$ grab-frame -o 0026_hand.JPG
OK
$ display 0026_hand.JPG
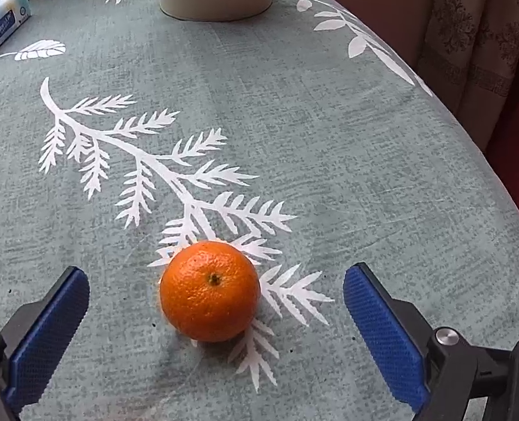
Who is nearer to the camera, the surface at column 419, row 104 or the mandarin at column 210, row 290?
mandarin at column 210, row 290

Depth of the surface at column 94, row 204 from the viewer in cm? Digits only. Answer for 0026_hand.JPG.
16.8

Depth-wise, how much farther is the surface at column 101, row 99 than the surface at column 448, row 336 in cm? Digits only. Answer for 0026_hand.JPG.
13.9

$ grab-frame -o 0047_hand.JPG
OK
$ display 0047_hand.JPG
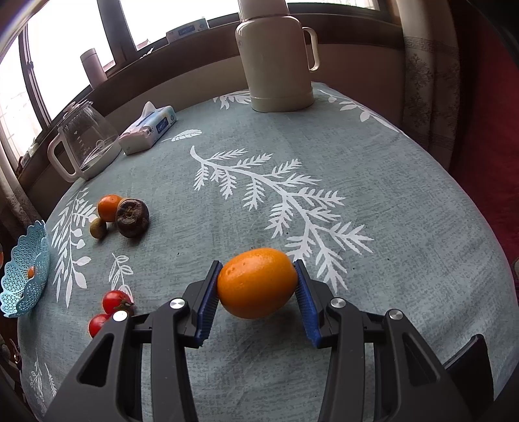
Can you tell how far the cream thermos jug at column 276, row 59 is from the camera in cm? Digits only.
25.4

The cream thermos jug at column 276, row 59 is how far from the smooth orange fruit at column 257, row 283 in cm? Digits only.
33.2

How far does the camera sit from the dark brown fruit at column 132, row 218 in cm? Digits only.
18.5

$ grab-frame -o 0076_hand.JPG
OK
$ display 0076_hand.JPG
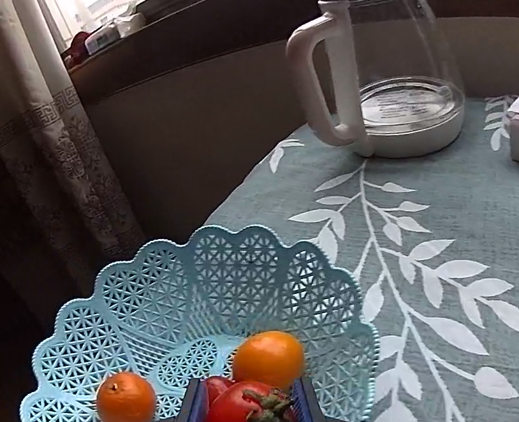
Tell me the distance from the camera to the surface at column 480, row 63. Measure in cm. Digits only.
48.6

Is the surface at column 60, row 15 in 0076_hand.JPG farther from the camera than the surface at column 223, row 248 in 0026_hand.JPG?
yes

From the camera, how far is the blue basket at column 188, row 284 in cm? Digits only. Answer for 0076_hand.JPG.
28.8

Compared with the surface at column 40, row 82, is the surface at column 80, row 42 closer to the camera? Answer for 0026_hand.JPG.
no

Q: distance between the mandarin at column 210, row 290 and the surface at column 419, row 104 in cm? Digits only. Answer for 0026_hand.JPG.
19.6

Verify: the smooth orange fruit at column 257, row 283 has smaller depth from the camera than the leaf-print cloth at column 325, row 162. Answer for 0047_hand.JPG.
yes

